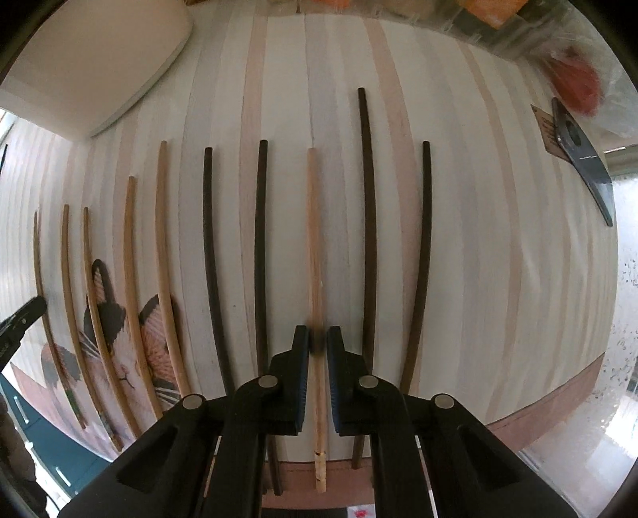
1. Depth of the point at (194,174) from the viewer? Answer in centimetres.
12.1 cm
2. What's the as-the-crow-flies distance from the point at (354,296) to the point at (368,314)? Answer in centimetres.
1.3 cm
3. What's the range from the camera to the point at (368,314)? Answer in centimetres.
12.9 cm
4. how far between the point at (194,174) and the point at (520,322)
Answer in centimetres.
24.5 cm
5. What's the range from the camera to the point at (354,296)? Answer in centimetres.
13.0 cm
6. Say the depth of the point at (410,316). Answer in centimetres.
13.2 cm
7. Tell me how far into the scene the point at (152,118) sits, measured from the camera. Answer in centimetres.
11.4 cm
